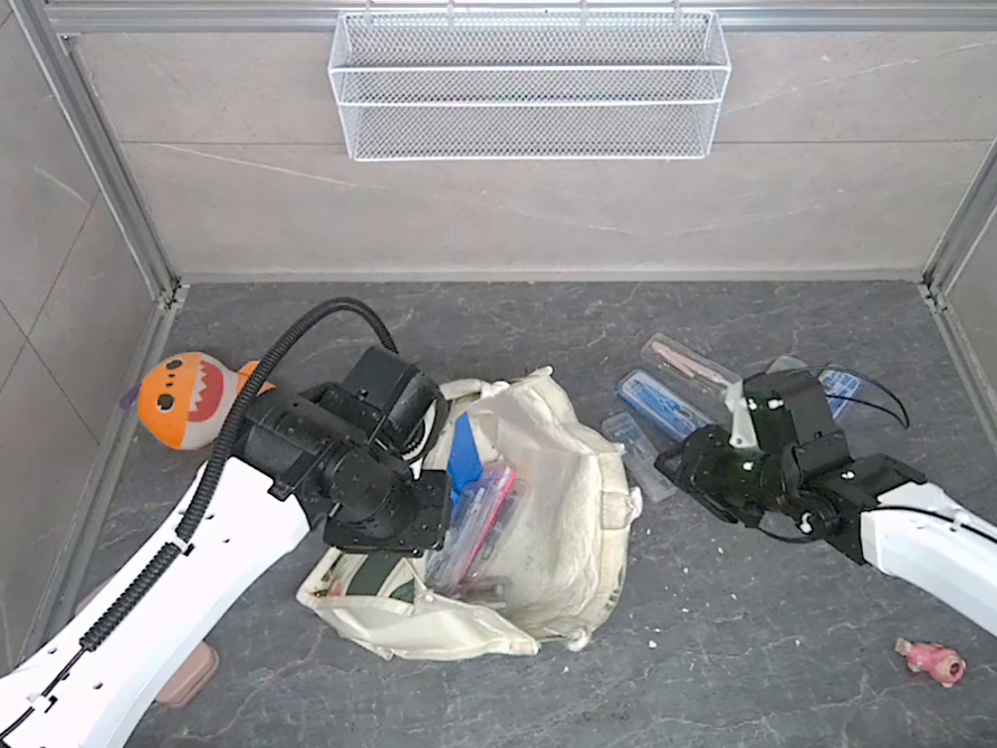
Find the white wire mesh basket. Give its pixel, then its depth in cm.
(505, 105), 100.7 cm
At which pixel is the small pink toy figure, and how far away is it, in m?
(935, 661), 0.842 m
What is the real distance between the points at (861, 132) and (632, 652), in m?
0.731
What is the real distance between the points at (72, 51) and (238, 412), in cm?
70.5
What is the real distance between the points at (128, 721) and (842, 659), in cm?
72.3
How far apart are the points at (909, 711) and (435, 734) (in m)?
0.488
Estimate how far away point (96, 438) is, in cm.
109.1
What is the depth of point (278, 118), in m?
1.055
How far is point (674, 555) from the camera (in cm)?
94.9
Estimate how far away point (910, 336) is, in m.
1.173
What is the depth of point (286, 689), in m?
0.856
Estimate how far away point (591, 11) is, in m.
0.908
